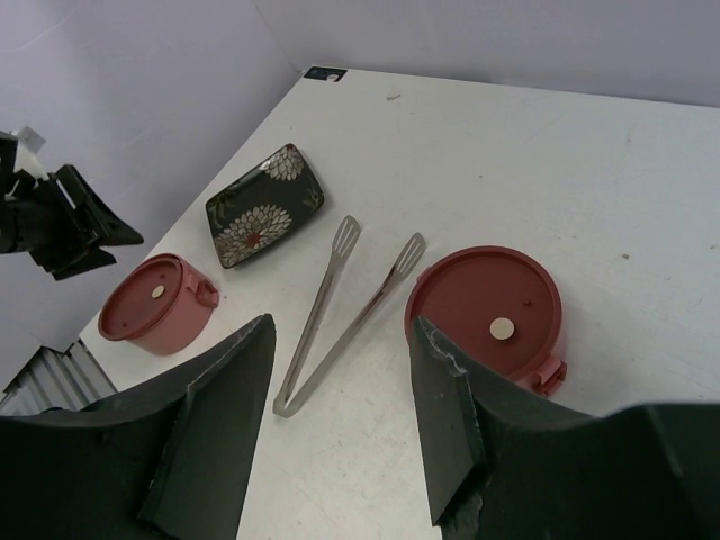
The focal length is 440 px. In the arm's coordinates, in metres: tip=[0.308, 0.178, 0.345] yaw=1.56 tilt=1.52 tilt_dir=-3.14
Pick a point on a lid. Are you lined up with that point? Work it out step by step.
Lid: at (491, 298)
Going straight down, the gripper lands at: (499, 494)
Gap right in the image ≈ 0.031 m
Gap up in the image ≈ 0.157 m
Image right, in the arm's axes = (cos(yaw), sin(yaw)) = (cos(1.56), sin(1.56)) = (0.011, 1.000)
Image up, in the arm's axes = (-sin(yaw), cos(yaw)) = (-1.000, 0.011)
Move = gap right · image right + gap up · image up = 0.031 · (0.011, 1.000) + 0.157 · (-1.000, 0.011) = (-0.157, 0.033) m
Goal = tip + move = (0.308, 0.178) + (-0.157, 0.033) = (0.151, 0.211) m
Distance to move = √((-0.157)² + 0.033²) = 0.160 m
Lined up (within 0.02 m)? 0.160 ≥ 0.02, so no
